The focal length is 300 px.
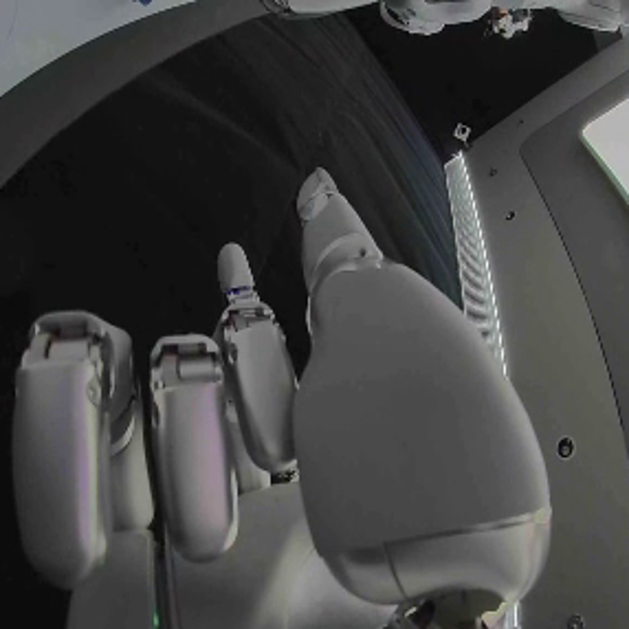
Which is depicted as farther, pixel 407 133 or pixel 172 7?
pixel 407 133

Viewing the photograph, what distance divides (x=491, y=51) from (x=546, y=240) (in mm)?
1457

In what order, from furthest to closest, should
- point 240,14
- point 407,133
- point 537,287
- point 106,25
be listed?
point 407,133 → point 537,287 → point 240,14 → point 106,25

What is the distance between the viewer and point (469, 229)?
2184 millimetres

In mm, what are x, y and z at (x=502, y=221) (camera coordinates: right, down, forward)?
(1426, -562, 1938)

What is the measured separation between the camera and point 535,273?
157.2cm

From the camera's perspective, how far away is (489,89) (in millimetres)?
2118

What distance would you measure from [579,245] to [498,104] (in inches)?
59.14

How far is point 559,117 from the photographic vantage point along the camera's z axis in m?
1.73

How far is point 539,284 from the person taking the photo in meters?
1.52

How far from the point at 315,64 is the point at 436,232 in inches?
48.89

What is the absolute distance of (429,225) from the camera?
6.349ft

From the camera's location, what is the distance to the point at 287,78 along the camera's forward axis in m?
1.13

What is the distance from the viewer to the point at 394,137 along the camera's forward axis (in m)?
1.86

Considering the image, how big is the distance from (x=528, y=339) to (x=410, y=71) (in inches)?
78.72

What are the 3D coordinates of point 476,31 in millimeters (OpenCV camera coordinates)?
(1348, -1876, 1808)

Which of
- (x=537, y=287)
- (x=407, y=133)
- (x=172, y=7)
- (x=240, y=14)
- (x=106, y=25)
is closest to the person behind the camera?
(x=106, y=25)

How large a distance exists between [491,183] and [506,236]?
21.10 inches

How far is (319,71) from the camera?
134.4 cm

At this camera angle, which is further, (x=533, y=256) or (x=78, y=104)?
(x=533, y=256)

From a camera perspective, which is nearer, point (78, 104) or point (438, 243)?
point (78, 104)

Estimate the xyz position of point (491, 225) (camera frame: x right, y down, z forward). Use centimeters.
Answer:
(136.5, -54.4, 200.4)

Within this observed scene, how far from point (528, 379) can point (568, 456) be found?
419 millimetres
